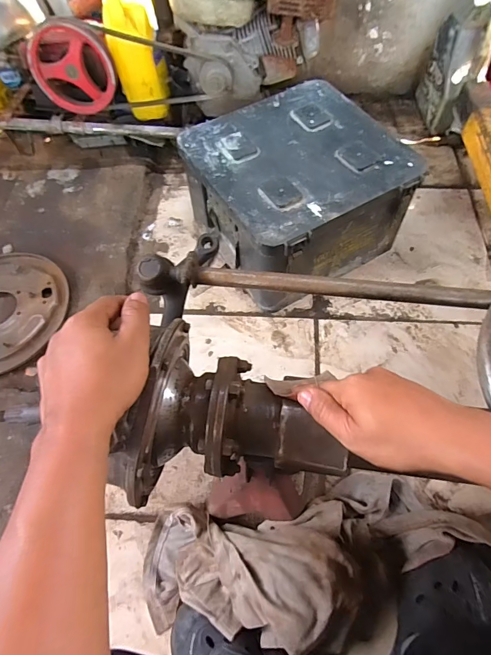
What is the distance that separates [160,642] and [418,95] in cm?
139.9

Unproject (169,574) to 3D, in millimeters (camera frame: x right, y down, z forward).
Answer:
(-117, 383, 590)

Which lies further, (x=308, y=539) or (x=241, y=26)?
(x=241, y=26)

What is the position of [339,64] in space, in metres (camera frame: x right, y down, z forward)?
(0.264, -0.741, 1.075)

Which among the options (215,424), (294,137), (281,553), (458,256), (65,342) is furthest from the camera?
(458,256)

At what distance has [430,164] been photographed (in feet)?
3.345

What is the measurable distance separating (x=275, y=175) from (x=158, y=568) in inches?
27.41

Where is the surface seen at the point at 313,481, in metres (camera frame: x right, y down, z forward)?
(0.115, 0.260, 0.643)

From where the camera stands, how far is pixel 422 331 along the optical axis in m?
0.788

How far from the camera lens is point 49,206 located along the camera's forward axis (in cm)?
95.3

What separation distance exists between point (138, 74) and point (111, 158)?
22.9 cm

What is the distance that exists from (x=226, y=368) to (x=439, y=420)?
0.656 feet

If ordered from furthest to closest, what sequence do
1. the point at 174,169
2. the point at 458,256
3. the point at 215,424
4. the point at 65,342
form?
the point at 174,169 → the point at 458,256 → the point at 215,424 → the point at 65,342

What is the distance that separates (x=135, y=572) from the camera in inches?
23.34

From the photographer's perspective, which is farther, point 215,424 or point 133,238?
point 133,238

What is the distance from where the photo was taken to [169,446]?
388mm

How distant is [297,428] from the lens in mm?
347

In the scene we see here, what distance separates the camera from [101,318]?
30.5cm

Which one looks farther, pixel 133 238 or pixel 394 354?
pixel 133 238

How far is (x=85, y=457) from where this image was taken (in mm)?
244

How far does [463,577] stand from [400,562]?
83mm

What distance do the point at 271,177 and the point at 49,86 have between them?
1.859ft

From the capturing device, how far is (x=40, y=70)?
2.704ft
